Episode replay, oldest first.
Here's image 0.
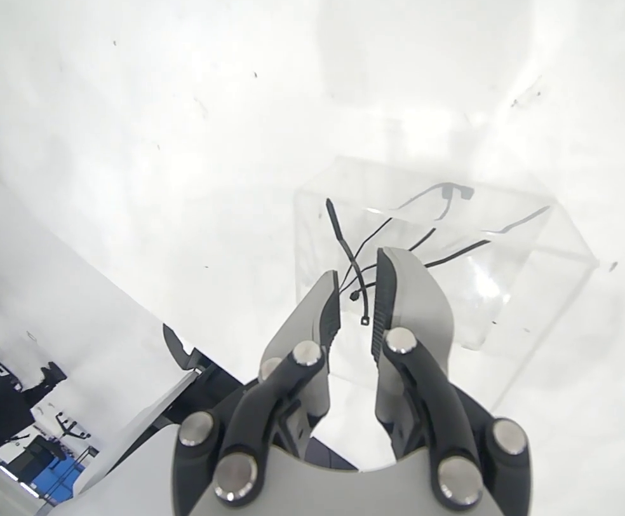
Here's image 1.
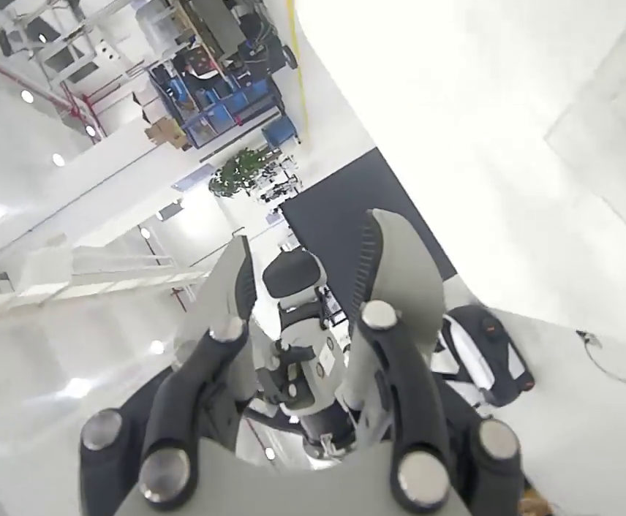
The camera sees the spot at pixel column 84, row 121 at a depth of 617.8 centimetres.
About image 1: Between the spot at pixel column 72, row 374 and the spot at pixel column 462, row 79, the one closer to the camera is the spot at pixel column 462, row 79.
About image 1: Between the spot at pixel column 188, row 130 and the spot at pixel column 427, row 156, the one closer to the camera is the spot at pixel column 427, row 156.
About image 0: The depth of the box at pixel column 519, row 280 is 12.3 centimetres.
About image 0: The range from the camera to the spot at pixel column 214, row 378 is 86.3 centimetres.
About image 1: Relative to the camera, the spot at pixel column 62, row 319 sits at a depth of 453.3 centimetres.
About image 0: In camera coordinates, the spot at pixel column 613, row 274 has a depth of 10.5 centimetres.
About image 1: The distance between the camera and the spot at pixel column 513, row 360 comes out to 248.4 centimetres.
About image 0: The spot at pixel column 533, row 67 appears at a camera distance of 8.8 centimetres.
